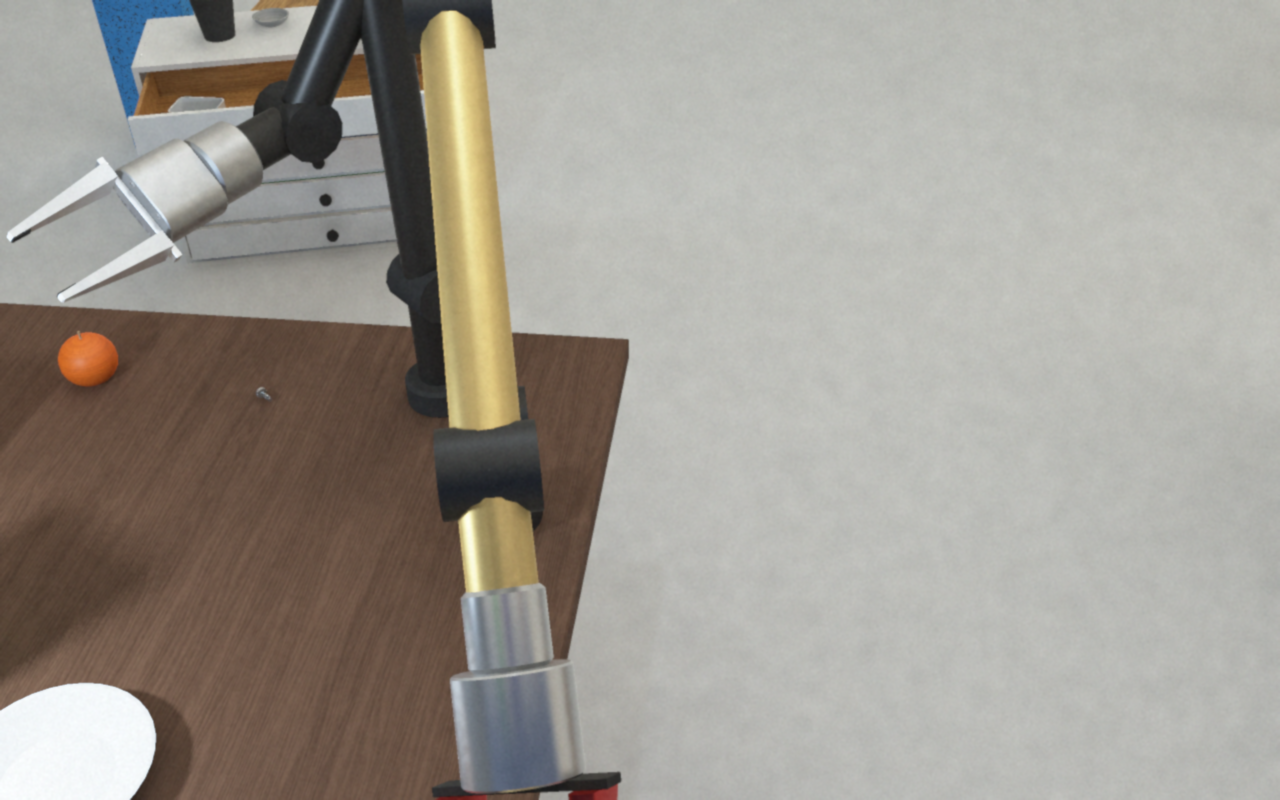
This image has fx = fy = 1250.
Which one is closer up, the spot at pixel [470, 559] or the spot at pixel [523, 416]? Answer: the spot at pixel [470, 559]
Of the spot at pixel [459, 206] and the spot at pixel [689, 558], which has the smaller depth? Answer: the spot at pixel [459, 206]
How far away does the spot at pixel [1146, 313] sit from the point where this was shot? Answer: 2.61 meters
how far away is the spot at pixel [689, 558] from the spot at pixel [523, 416] Answer: 0.99 meters
